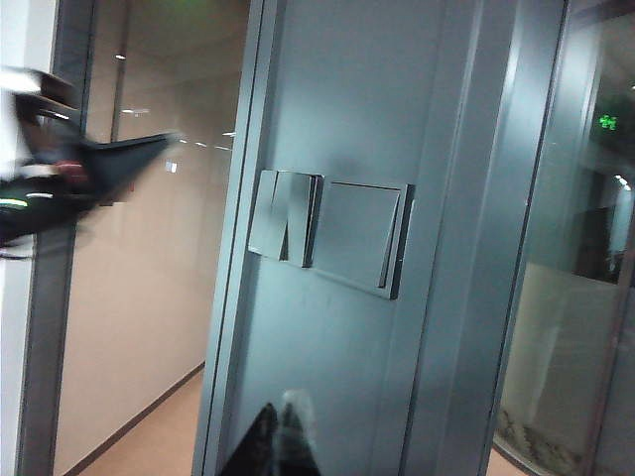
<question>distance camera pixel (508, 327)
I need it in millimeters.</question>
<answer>Approximately 332mm.</answer>
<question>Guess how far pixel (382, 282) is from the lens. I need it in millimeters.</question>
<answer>Approximately 349mm.</answer>
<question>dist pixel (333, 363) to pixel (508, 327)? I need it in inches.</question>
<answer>Approximately 5.8in.</answer>
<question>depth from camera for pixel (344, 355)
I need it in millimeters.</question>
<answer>Approximately 385mm.</answer>
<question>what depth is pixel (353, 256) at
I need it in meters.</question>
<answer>Approximately 0.372m.</answer>
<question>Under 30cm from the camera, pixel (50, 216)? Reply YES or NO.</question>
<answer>NO.</answer>
